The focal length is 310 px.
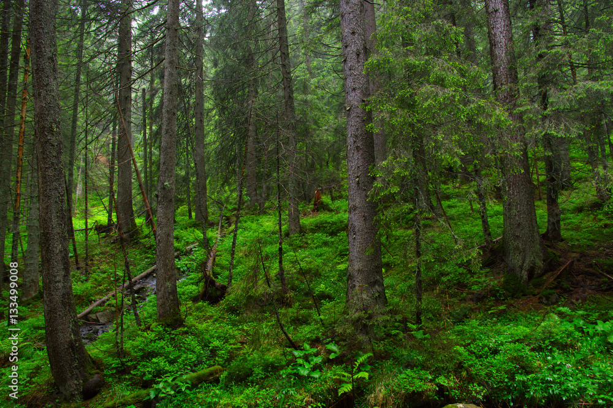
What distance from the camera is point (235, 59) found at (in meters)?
11.7

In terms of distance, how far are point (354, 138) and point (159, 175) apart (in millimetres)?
4369

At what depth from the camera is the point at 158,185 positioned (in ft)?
23.0

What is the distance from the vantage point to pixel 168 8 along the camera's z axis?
7203mm

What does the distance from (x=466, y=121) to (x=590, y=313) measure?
420 centimetres

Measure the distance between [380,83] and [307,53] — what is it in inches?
252

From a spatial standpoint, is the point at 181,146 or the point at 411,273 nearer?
the point at 411,273

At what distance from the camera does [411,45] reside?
5961 millimetres

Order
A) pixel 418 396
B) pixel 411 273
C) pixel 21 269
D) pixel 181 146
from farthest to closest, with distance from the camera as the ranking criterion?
pixel 181 146 → pixel 21 269 → pixel 411 273 → pixel 418 396

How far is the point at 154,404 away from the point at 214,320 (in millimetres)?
2626

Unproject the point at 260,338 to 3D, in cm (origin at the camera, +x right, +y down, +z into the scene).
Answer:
(-81, 238, 552)

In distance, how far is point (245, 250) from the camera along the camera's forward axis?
7.15 m

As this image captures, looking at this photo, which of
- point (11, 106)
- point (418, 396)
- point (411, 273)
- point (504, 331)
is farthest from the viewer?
point (11, 106)

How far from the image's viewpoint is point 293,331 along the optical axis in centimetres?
643

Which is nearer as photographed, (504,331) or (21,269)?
(504,331)

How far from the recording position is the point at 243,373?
17.1 feet

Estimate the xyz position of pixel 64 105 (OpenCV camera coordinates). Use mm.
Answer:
(-10748, -4359, 13922)

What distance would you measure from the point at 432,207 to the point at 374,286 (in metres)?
2.25

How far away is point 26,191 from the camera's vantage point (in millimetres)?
15305

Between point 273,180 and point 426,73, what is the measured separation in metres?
4.16

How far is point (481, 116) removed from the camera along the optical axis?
577 centimetres

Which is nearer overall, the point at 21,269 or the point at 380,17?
the point at 380,17

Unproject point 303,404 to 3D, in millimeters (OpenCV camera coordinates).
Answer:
(-46, 2729, 4277)
